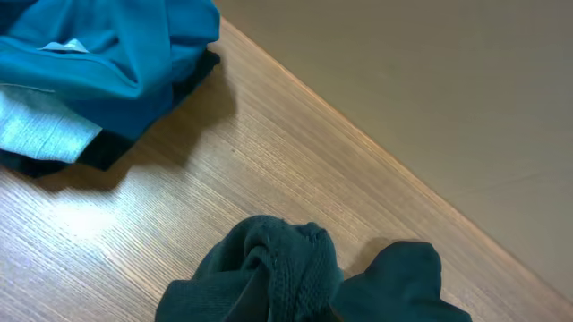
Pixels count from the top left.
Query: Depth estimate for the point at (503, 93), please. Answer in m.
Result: 0.329 m
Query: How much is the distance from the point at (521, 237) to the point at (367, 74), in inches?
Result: 14.5 in
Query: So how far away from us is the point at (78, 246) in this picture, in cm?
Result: 30.6 cm
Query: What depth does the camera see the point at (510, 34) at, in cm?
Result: 28.6 cm
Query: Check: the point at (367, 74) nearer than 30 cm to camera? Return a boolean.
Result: false
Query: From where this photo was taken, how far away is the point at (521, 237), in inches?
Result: 18.4 in
